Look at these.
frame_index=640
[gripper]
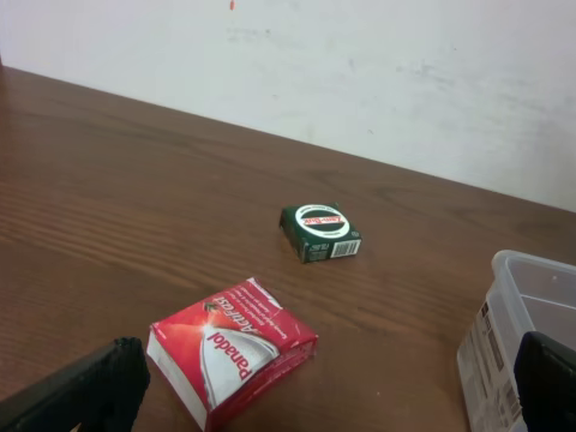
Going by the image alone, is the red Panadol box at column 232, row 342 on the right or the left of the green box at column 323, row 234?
Left.
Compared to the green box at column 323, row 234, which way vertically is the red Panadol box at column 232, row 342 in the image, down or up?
Down.
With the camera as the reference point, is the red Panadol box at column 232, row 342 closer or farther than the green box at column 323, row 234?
Closer.
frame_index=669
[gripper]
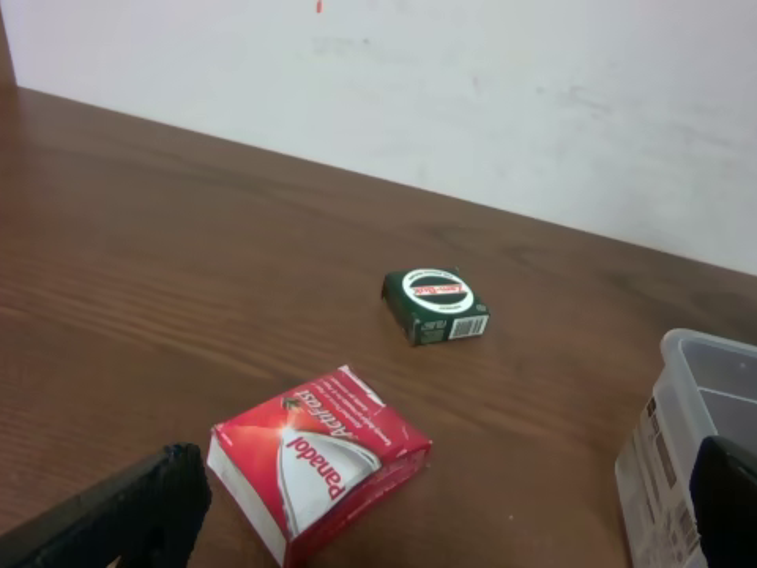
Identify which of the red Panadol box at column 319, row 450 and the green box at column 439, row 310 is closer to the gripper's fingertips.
The red Panadol box.
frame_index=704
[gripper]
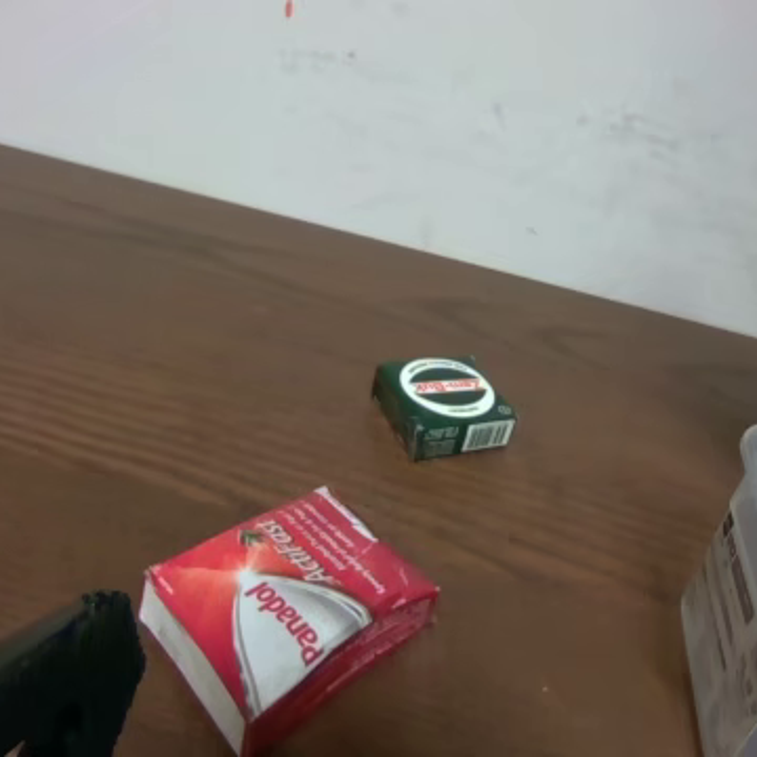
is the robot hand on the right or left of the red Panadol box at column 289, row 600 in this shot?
Right.
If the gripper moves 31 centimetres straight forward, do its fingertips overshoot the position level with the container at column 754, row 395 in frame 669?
Yes.
